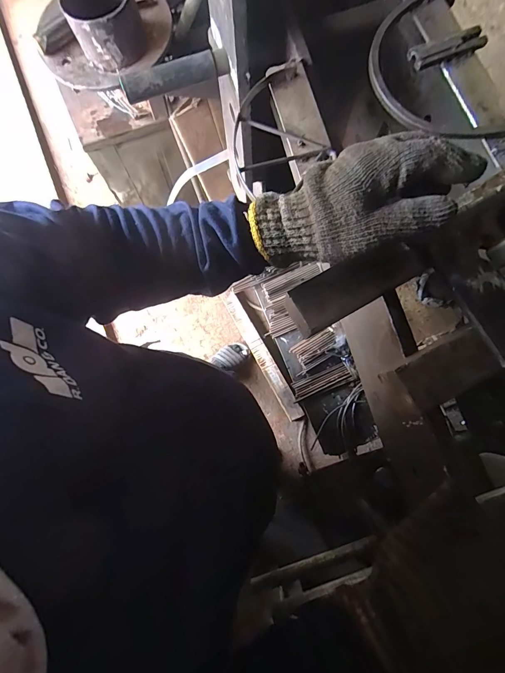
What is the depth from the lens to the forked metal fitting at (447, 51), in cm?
42.4
